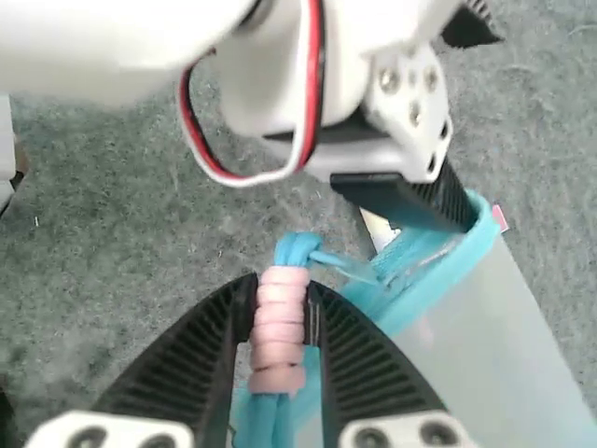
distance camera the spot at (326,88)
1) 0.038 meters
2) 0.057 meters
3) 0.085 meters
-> 3
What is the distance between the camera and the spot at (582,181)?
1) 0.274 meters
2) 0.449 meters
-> 1
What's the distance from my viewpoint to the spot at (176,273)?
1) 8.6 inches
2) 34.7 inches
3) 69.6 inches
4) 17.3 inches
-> 1
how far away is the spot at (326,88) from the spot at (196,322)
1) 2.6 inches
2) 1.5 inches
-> 1
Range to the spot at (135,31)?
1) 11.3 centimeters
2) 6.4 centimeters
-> 2
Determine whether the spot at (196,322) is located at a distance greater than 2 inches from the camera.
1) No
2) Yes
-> 2
